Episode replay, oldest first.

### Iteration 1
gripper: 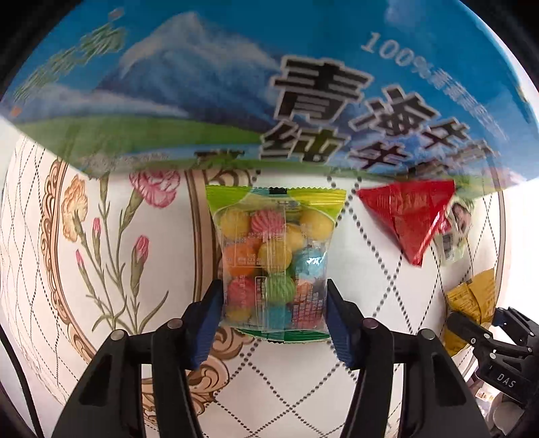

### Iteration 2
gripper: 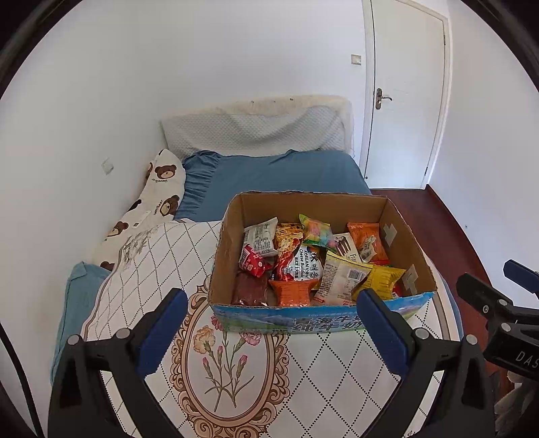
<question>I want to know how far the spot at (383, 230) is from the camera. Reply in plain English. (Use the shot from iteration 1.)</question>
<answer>Looking through the camera, the spot at (383, 230) is about 4.3 inches away.</answer>
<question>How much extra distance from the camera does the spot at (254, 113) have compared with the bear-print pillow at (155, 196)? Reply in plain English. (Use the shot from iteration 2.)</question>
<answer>Relative to the camera, the spot at (254, 113) is deeper than the bear-print pillow at (155, 196) by 8.0 inches.</answer>
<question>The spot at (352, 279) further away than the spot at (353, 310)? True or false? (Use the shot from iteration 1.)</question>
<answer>true</answer>
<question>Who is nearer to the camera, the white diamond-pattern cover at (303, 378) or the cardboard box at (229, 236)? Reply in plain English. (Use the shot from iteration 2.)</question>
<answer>Between the white diamond-pattern cover at (303, 378) and the cardboard box at (229, 236), the one closer to the camera is the white diamond-pattern cover.</answer>
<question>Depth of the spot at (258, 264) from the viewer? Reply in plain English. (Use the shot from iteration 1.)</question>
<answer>The camera is separated from the spot at (258, 264) by 3.7 inches.</answer>
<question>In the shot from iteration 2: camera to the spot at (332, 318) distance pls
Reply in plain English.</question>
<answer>By my estimate, the spot at (332, 318) is 9.2 inches from the camera.</answer>
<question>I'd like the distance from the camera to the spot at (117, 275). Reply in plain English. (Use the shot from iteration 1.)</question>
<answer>Looking through the camera, the spot at (117, 275) is about 3.9 inches away.</answer>
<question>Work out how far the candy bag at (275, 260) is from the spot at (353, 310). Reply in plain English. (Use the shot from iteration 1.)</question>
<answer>Between the candy bag at (275, 260) and the spot at (353, 310), the distance is 1.7 inches.</answer>
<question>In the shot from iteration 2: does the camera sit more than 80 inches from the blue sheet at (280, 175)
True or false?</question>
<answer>false</answer>
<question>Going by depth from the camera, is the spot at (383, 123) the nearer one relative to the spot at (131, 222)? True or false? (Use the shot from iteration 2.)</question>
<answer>false</answer>
